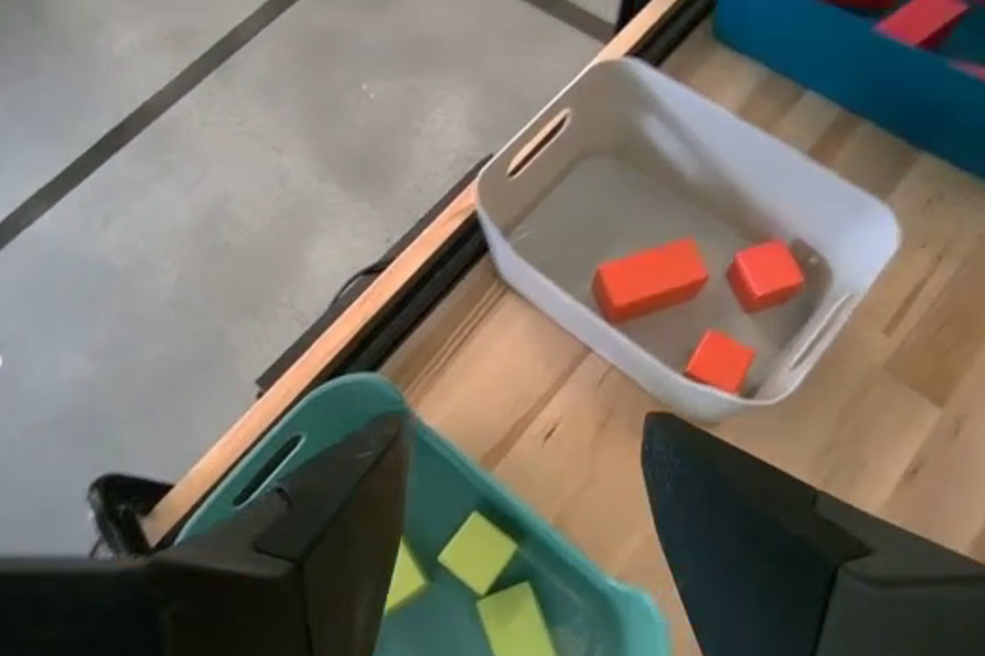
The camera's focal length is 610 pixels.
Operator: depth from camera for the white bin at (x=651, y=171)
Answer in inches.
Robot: 16.1
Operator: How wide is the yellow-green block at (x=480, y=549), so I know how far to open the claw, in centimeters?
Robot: 2.9
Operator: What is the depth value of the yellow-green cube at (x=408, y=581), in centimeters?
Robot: 30.3
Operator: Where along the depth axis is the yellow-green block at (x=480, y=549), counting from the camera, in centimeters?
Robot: 30.6
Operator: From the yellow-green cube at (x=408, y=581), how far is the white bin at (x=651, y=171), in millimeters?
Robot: 296
